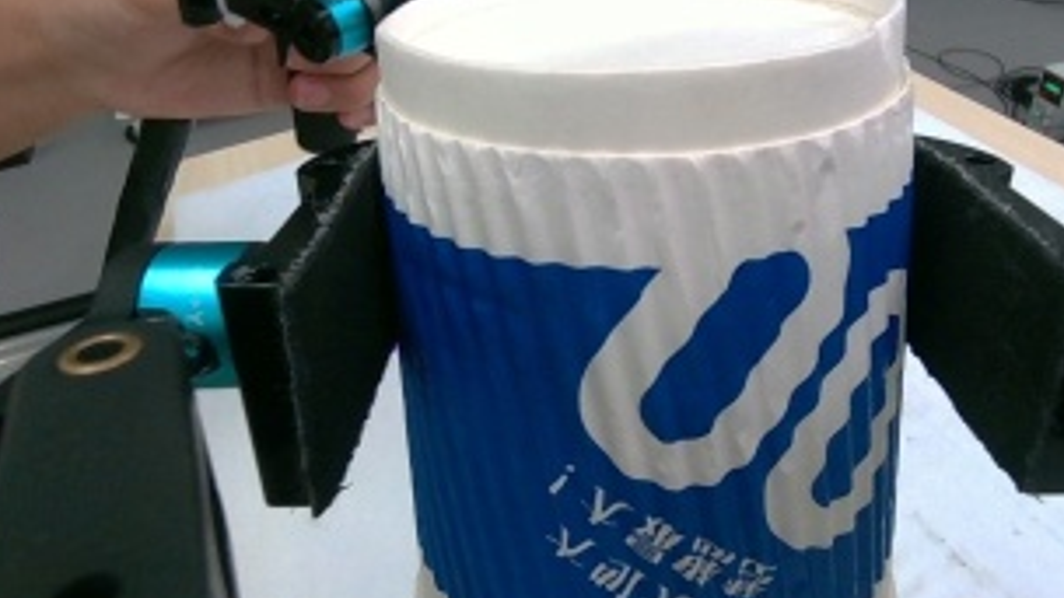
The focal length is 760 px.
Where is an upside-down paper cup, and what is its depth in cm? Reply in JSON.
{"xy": [638, 319], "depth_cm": 7.2}
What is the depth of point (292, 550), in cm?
30.3
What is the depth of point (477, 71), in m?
0.068
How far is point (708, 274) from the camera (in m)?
0.070
